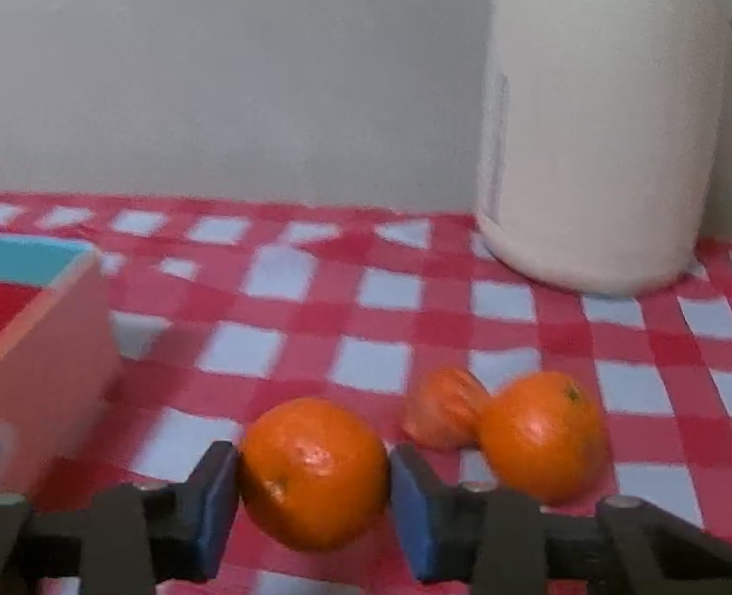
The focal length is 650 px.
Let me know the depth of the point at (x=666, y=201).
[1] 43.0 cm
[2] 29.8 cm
2
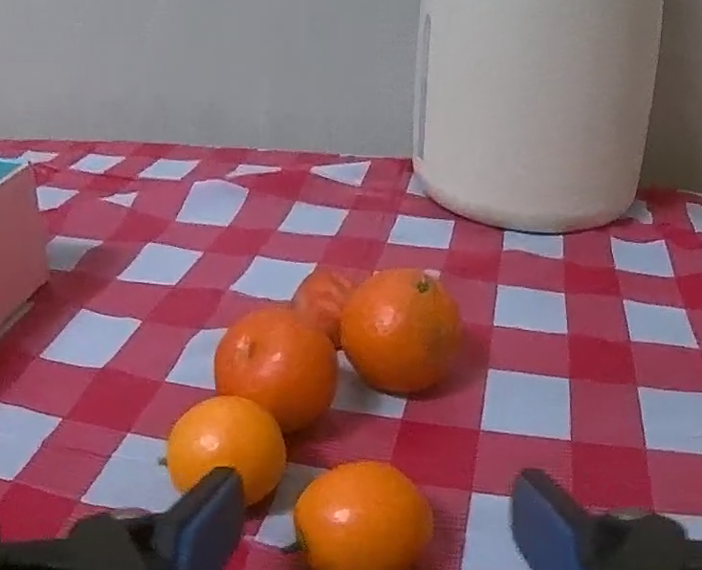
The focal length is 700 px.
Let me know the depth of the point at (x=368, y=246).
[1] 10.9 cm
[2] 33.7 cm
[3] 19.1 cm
2
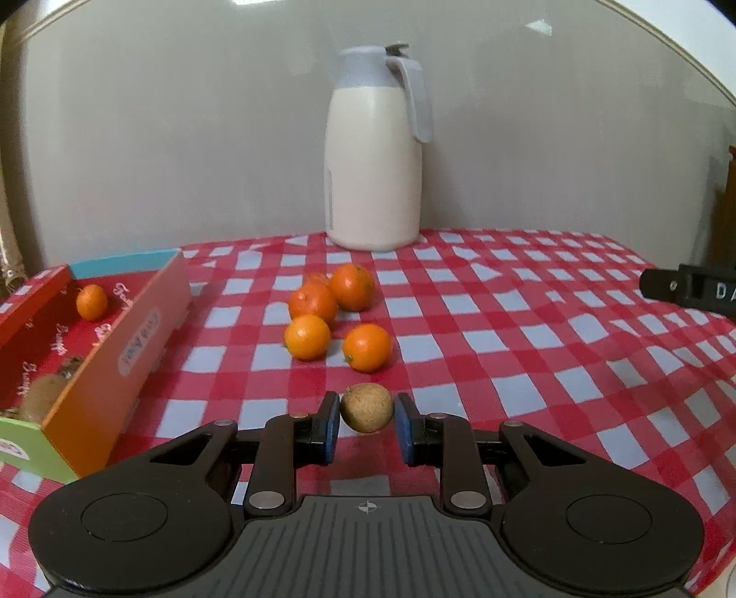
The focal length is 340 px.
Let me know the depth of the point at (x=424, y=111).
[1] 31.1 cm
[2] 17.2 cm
1
